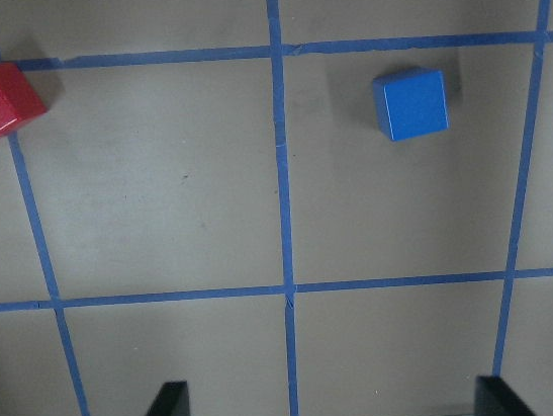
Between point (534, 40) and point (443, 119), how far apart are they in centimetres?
12.3

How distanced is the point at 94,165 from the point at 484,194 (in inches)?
15.02

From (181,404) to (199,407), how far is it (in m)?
0.46

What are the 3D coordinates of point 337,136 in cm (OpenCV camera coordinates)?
(5.7, -6.8, 44.4)

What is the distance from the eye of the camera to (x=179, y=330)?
514mm

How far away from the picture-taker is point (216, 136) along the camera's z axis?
44.4cm

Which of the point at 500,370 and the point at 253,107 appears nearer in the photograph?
the point at 253,107

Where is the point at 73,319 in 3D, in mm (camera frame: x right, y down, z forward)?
(-217, 119, 508)

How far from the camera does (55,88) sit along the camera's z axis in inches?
16.91

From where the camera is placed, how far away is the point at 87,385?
1.763 ft

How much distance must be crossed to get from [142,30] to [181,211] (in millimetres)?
166

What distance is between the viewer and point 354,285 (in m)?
0.50

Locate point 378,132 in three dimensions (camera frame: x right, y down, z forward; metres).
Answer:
(0.096, -0.072, 0.443)

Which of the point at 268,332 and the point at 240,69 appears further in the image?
the point at 268,332

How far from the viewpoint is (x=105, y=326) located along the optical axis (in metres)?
0.51

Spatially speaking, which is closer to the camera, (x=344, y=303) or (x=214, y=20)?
(x=214, y=20)

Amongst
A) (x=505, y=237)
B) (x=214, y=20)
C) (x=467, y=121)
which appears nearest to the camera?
(x=214, y=20)

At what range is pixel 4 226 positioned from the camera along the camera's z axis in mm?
472

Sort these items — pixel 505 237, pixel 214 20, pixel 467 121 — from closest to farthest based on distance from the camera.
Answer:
1. pixel 214 20
2. pixel 467 121
3. pixel 505 237

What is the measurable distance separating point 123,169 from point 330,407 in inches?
14.07

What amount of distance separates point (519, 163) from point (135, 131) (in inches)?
14.52

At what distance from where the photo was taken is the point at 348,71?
0.42m

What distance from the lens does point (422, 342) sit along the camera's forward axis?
522 mm
